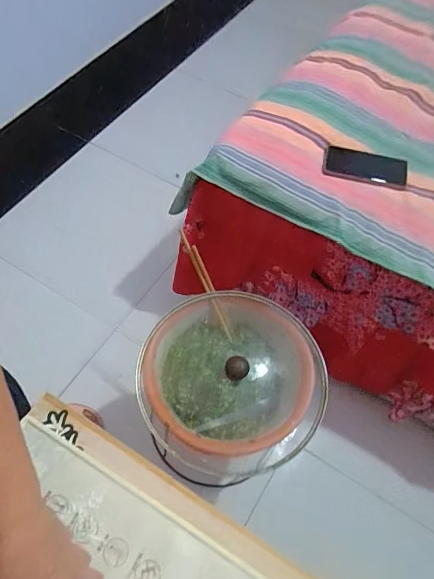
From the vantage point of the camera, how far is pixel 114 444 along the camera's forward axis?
0.455 metres

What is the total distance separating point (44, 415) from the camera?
47.2 centimetres

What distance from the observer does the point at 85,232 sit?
4.681ft

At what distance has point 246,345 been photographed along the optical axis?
73.0 centimetres

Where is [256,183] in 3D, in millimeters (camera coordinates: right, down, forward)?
(75, -204, 807)

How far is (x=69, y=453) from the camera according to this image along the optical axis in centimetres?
44.2

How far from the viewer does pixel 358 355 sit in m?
0.936

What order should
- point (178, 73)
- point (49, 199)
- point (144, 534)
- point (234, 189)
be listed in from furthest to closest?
1. point (178, 73)
2. point (49, 199)
3. point (234, 189)
4. point (144, 534)

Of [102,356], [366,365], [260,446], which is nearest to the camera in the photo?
[260,446]

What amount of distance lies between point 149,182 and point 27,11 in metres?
0.711

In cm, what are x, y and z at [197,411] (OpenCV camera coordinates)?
(-3.7, 22.4, 66.0)

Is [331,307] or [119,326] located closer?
[331,307]

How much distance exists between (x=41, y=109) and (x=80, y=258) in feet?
2.204

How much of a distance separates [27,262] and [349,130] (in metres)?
1.036

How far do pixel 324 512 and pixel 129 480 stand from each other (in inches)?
26.90

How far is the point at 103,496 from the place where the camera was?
42.1cm

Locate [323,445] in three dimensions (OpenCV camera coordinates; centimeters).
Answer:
(28.3, 42.2, 98.3)

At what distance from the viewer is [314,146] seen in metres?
0.844

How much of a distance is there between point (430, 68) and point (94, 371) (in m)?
1.167

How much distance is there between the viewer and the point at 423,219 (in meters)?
0.763

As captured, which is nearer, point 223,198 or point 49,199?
point 223,198

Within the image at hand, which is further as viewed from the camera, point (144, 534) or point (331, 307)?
point (331, 307)

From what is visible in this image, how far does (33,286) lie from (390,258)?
106.1cm
